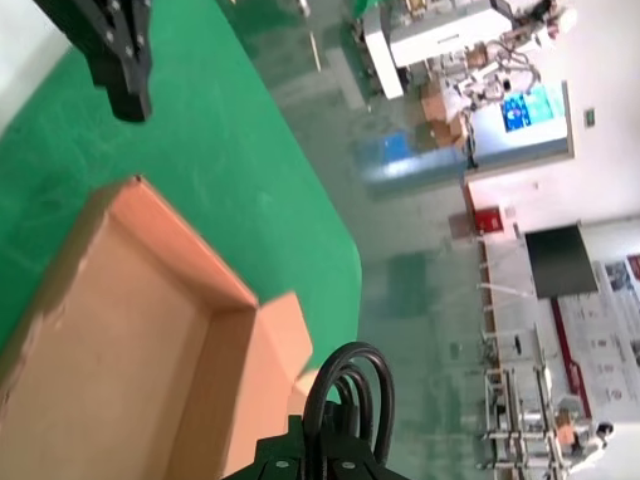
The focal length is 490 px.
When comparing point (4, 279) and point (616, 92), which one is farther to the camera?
point (616, 92)

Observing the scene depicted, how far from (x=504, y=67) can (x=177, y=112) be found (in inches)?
205.27

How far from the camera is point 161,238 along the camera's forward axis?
411mm

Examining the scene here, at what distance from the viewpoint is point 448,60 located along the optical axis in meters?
4.89

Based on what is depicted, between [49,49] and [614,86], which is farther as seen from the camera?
[614,86]

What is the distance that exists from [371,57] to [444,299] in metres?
2.19

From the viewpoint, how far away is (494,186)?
231.17 inches

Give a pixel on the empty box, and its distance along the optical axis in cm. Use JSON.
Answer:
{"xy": [107, 370], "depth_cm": 35.9}

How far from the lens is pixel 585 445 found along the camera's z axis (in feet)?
14.12

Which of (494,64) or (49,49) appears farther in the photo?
(494,64)

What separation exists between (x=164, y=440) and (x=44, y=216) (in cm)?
20.1

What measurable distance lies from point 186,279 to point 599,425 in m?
5.00

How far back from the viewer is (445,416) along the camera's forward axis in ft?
12.36

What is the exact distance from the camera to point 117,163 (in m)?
0.41

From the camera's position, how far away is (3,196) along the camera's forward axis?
313mm

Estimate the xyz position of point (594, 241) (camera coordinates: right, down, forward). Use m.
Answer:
(3.102, 0.024, 5.704)

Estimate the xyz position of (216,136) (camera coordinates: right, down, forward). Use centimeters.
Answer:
(-11.9, -11.9, 56.5)

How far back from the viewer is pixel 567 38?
15.937 ft
